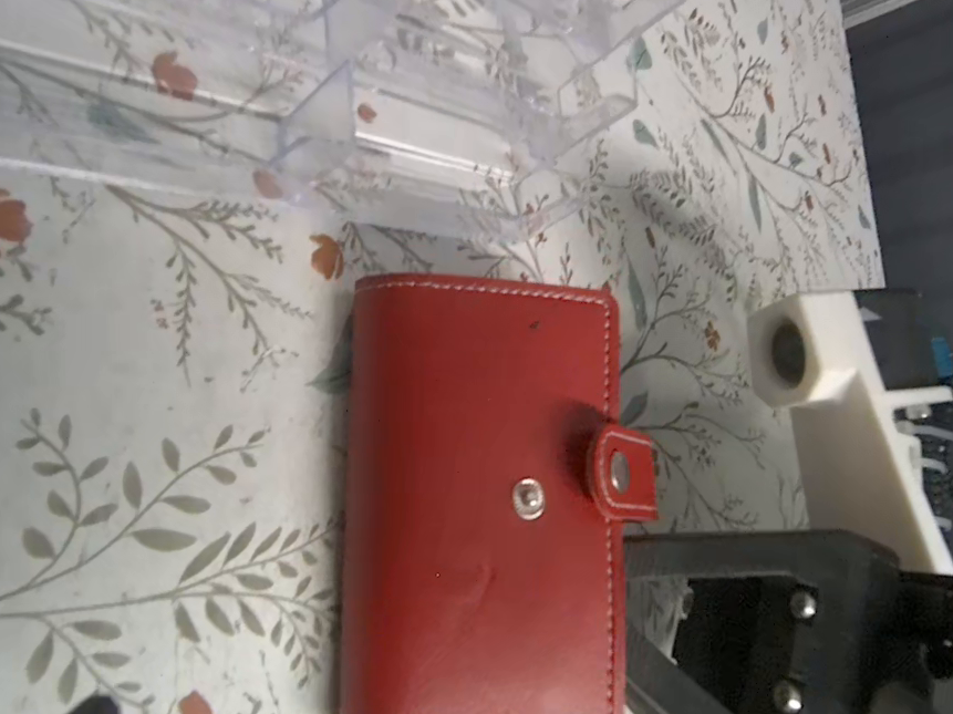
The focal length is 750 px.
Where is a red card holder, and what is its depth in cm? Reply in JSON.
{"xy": [501, 479], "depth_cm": 18.1}
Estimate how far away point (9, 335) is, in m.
0.14
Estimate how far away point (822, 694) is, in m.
0.17
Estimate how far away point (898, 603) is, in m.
0.18
